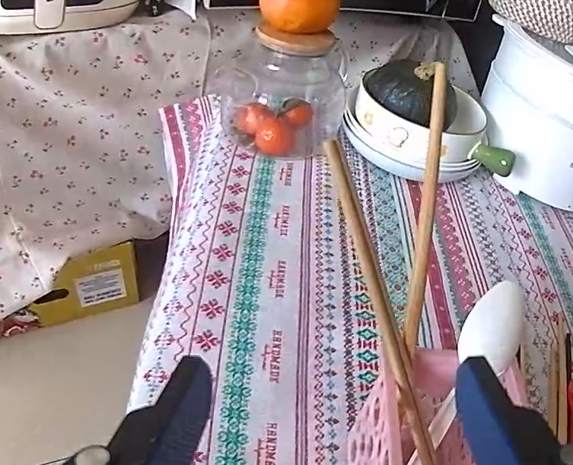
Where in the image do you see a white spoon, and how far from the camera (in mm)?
(494, 321), 206 mm

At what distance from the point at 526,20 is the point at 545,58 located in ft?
0.274

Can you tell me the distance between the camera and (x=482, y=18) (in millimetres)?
708

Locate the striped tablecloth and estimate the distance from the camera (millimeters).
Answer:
[277,302], 347 millimeters

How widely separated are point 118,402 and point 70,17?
1.616ft

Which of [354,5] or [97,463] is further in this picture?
[354,5]

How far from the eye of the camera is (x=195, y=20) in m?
0.532

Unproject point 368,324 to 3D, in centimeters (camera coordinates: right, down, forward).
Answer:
(6.1, 7.0, 34.5)

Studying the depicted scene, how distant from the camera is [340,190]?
0.184m

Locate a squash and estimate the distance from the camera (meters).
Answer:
[414, 112], 0.451 meters

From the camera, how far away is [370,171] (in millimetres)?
498

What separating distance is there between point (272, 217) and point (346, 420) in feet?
0.645

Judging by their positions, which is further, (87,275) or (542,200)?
(87,275)

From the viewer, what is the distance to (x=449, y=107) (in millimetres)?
465

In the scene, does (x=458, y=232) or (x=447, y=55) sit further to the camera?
(x=447, y=55)

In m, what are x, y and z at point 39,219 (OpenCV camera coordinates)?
(-0.329, -0.020, 0.560)

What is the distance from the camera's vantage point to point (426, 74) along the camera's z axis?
456 mm

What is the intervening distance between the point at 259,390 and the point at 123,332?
0.435 meters

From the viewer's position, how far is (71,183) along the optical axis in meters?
0.589

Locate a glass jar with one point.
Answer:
[288,105]

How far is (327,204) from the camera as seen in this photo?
44.3 centimetres

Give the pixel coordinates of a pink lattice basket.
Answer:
(414, 454)
